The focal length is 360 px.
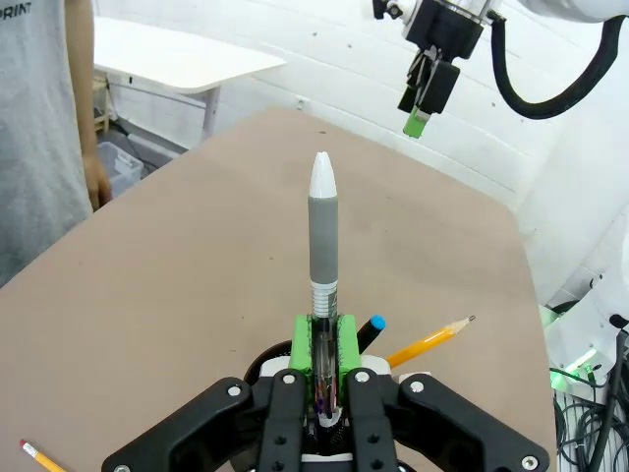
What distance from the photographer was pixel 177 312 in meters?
0.30

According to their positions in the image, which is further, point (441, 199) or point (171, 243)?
point (441, 199)

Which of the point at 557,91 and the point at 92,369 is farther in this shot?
the point at 557,91

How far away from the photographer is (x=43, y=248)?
1.173 ft

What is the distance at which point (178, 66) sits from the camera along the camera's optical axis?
81.7 centimetres

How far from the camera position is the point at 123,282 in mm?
305

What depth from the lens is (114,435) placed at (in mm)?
202

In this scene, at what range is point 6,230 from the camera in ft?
0.97

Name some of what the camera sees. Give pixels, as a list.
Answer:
- yellow pencil (431, 342)
- blue-ended pen (372, 327)

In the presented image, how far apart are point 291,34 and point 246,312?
1.53 metres

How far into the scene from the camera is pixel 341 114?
1606mm

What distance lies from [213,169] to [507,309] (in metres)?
0.46

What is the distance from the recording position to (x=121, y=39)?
3.078 feet

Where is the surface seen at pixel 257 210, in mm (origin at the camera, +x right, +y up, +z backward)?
(-71, 38, -446)

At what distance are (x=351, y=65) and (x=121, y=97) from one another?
4.977 feet

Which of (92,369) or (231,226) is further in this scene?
(231,226)

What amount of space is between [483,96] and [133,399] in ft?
5.21

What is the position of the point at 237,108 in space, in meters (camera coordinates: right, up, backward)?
(-0.403, 0.696, -1.766)
